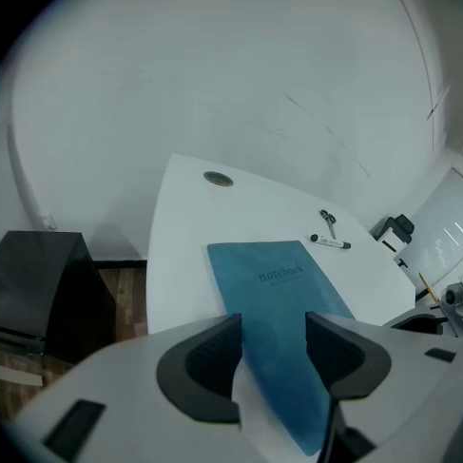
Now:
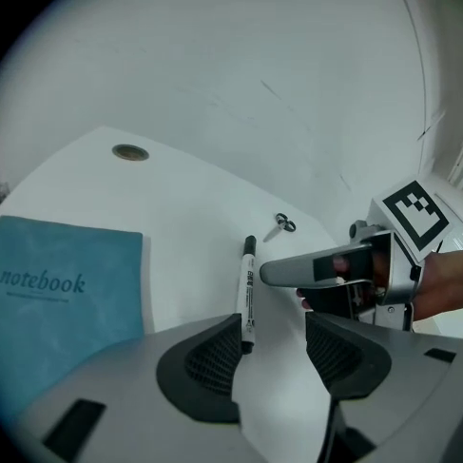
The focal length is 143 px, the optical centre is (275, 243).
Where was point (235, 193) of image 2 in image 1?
[293, 201]
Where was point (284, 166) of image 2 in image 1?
[313, 167]
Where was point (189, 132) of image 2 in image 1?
[234, 150]
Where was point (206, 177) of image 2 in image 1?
[273, 191]
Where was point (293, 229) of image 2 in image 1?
[334, 221]
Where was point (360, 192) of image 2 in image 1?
[380, 177]
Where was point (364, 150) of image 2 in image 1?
[379, 139]
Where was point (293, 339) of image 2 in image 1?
[361, 289]
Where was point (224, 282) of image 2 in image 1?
[323, 260]
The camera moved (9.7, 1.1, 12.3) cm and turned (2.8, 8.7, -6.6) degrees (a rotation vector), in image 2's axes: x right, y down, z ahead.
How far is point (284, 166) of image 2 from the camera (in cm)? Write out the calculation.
Same point in image 1: (313, 167)
Lens distortion: too large to triangulate
Estimated depth: about 67.0 cm
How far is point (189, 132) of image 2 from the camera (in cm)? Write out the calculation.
Same point in image 1: (234, 150)
Lens distortion: too large to triangulate
Estimated depth: about 38.2 cm
